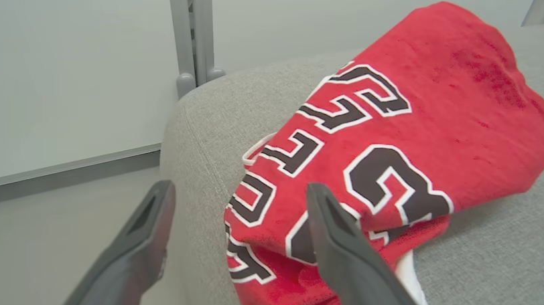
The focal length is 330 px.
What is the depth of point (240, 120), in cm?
33.7
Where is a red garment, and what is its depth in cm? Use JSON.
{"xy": [423, 130], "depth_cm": 18.3}
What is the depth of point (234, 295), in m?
0.238
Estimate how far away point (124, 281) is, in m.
0.073
